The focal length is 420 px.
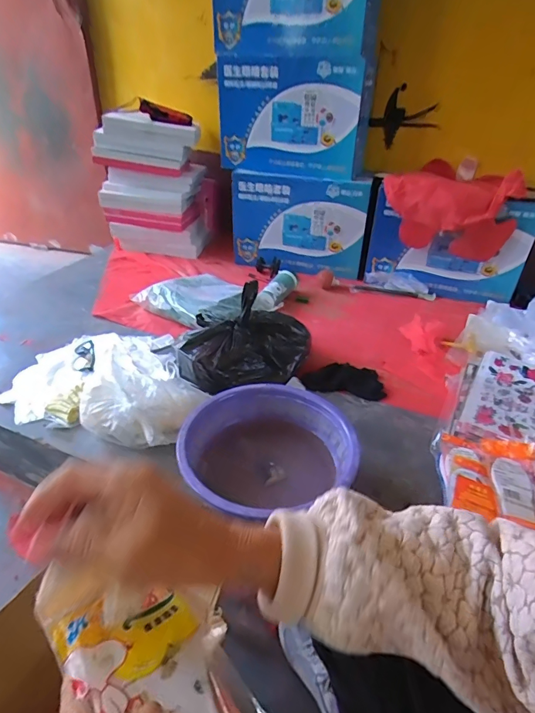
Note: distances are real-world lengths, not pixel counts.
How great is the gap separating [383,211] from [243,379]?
0.724 m

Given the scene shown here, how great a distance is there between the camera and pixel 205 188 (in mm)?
1637

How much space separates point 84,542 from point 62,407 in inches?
28.04

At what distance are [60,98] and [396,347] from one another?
1.594 m

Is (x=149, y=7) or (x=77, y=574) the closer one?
(x=77, y=574)

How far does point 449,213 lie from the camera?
119.7 cm

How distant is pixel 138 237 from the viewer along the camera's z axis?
157.2 centimetres

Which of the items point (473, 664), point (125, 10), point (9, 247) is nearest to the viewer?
point (473, 664)

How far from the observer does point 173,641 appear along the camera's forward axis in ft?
0.951

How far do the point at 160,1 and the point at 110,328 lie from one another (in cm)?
103.6

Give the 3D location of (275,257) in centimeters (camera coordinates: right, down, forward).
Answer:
(2.7, -34.2, 147.1)

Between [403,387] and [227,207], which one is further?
[227,207]

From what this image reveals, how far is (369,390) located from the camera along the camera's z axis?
3.158ft

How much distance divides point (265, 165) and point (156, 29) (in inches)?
22.53

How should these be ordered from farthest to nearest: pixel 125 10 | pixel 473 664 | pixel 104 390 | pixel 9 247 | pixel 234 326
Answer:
pixel 9 247 > pixel 125 10 > pixel 234 326 > pixel 104 390 > pixel 473 664

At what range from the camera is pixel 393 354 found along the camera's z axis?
1.091m

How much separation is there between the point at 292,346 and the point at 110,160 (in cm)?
104.0

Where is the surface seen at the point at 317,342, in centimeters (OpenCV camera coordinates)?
(13.3, -3.7, 112.7)

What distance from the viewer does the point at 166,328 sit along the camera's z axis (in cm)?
117.3

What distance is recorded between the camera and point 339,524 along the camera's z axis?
272 millimetres

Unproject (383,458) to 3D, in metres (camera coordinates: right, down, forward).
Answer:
(0.226, 0.198, 0.825)

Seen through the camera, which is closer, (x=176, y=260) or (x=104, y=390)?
(x=104, y=390)

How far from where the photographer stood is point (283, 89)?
123.2 cm
